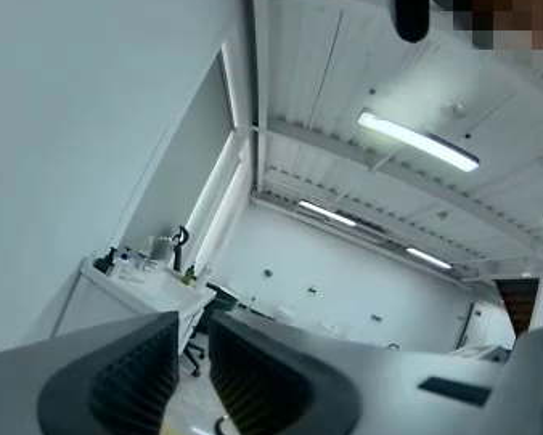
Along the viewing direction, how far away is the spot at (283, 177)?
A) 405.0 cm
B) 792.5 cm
A) 405.0 cm
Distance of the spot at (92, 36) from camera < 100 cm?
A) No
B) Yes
B) Yes
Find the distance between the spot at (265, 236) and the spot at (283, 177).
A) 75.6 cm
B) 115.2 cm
B) 115.2 cm
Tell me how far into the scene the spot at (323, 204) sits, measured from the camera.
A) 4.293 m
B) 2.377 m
A) 4.293 m
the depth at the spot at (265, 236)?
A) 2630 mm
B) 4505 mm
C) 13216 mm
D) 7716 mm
B) 4505 mm
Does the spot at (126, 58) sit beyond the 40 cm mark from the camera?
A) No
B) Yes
B) Yes
